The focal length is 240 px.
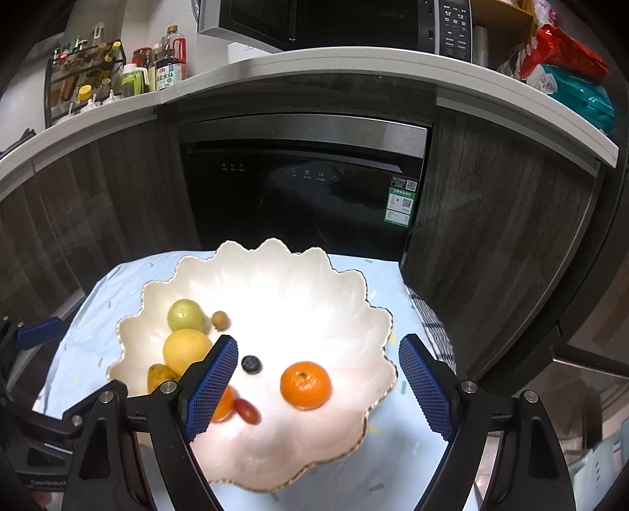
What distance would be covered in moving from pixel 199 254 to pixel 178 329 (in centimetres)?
20.2

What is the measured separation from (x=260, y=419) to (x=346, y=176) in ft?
1.243

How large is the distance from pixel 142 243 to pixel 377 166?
619mm

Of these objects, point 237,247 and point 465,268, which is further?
point 465,268

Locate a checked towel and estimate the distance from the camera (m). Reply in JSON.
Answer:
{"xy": [432, 326], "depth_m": 0.294}

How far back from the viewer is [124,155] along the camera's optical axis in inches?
15.69

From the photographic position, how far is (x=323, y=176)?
0.414 metres

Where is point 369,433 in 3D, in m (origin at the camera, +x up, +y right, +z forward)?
(-0.154, 0.048, 0.190)

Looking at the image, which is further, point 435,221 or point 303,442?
point 435,221

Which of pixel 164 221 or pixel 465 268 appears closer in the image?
pixel 465 268

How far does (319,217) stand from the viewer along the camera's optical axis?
47.1 centimetres

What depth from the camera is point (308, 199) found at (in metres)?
0.457

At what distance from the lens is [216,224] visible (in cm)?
62.3

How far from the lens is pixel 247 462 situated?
15.0cm

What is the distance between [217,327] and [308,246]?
0.302m

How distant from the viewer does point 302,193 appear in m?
0.455

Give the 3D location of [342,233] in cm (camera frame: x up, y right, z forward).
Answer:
(7.4, 4.7, 47.1)

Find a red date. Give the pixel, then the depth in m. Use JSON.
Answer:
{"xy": [247, 411], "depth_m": 0.189}

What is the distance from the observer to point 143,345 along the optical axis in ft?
0.691

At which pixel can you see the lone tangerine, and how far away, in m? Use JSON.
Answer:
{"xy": [306, 385], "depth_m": 0.194}

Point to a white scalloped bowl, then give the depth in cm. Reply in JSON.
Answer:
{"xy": [274, 275], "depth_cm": 30.8}
